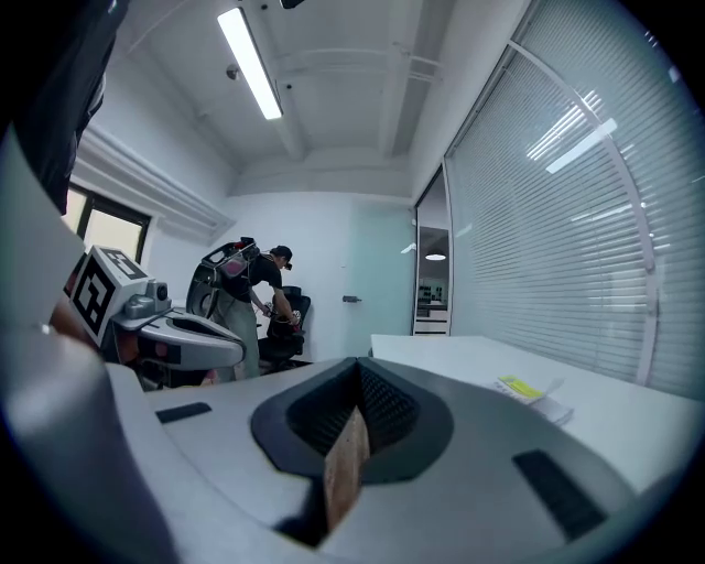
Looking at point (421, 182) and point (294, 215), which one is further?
point (294, 215)

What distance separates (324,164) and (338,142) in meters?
0.451

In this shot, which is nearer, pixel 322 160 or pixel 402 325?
pixel 402 325

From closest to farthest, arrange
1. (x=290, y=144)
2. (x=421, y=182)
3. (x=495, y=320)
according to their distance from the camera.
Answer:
(x=495, y=320) → (x=421, y=182) → (x=290, y=144)

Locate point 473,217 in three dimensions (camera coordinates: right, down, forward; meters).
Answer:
(0.739, -0.384, 0.894)

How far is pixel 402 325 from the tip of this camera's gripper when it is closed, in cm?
206.0

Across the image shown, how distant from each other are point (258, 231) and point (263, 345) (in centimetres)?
153.5

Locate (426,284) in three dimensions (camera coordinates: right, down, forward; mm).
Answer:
(1020, 95, 2297)

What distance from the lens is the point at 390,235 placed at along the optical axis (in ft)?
6.824

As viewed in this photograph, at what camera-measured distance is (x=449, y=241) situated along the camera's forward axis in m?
1.188

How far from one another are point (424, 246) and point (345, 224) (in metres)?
1.236

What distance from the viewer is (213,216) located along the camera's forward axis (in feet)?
6.338

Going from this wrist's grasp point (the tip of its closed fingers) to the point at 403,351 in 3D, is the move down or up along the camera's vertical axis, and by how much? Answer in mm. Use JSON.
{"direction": "down", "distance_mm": 199}

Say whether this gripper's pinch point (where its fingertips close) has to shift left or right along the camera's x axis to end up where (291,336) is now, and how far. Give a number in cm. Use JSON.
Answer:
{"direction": "left", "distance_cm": 73.3}

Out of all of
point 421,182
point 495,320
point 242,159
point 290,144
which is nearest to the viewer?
point 495,320

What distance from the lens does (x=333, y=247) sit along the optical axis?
2085mm

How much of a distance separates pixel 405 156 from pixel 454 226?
6.386 feet

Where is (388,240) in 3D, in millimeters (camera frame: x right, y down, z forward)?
(409, -479, 2074)

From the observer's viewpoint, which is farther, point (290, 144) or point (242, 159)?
point (242, 159)

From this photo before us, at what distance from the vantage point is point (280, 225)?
6.985 ft

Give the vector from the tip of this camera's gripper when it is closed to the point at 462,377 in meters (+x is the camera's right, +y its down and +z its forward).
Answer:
(0.262, 0.186, 0.220)

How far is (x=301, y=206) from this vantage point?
2153 mm

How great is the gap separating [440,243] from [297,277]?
2.142 m

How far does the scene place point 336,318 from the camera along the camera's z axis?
201.5 cm

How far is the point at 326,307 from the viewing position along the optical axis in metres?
2.027

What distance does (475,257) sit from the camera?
0.877 meters

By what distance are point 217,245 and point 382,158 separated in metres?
2.931
